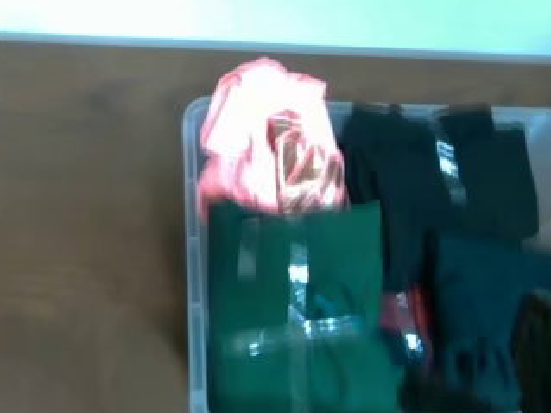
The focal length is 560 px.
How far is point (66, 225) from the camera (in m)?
0.555
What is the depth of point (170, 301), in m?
0.524
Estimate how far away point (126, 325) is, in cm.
50.5
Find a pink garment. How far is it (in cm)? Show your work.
Location: (268, 139)
Opposite edges: (202, 138), (331, 133)
Size in the image = sqrt((331 - 202)**2 + (138 - 133)**2) = 129 px
True size ~ 10.9 cm
Depth = focal length * true size / size in the image = 560 * 10.9 / 129 = 47.3 cm
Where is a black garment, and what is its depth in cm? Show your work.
Location: (387, 140)
Opposite edges: (354, 203), (529, 170)
Size in the image = sqrt((529 - 354)**2 + (203 - 170)**2) = 178 px
True size ~ 15.9 cm
Depth = focal length * true size / size in the image = 560 * 15.9 / 178 = 50.0 cm
